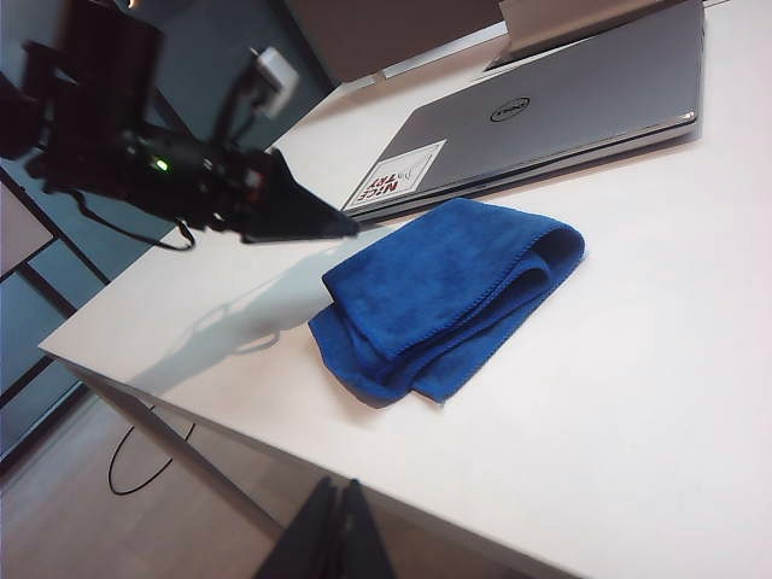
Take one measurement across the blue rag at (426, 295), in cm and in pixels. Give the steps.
Physical size ≈ 16.2 cm
Opposite edges: (341, 381), (513, 210)
Size in pixels = √((513 − 341)² + (381 − 210)²) = 243 px
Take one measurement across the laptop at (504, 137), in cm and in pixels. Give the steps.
Physical size ≈ 32.5 cm
Opposite edges: (349, 199), (701, 60)
Size in pixels = √((701 − 349)² + (199 − 60)²) = 378 px
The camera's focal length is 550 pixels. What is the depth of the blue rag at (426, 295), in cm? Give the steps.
Distance from the camera = focal length × physical size / size in pixels = 550 × 16.2 / 243 = 36.7 cm
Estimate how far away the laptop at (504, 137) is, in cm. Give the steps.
Distance from the camera = focal length × physical size / size in pixels = 550 × 32.5 / 378 = 47.3 cm
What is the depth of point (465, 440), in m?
0.270
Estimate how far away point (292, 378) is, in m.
0.395
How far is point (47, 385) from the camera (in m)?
2.465
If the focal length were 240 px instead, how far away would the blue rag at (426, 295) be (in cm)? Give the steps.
Distance from the camera = focal length × physical size / size in pixels = 240 × 16.2 / 243 = 16.0 cm
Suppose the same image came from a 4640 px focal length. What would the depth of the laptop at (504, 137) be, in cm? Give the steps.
Distance from the camera = focal length × physical size / size in pixels = 4640 × 32.5 / 378 = 398.9 cm
